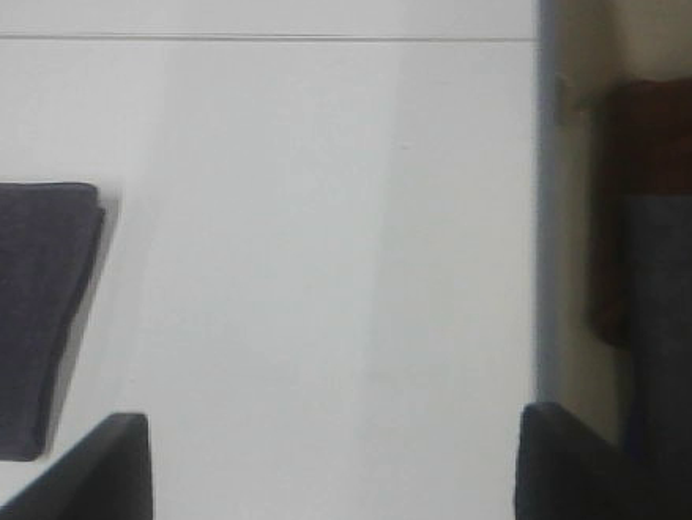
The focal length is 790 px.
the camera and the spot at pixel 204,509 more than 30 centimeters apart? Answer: Yep
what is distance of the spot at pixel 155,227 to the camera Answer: Roughly 50.1 centimeters.
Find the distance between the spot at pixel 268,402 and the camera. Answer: It's roughly 44.5 centimeters from the lens.
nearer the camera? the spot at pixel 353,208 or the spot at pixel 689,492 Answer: That would be the spot at pixel 689,492.
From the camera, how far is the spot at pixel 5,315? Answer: It's 46.1 centimeters away.
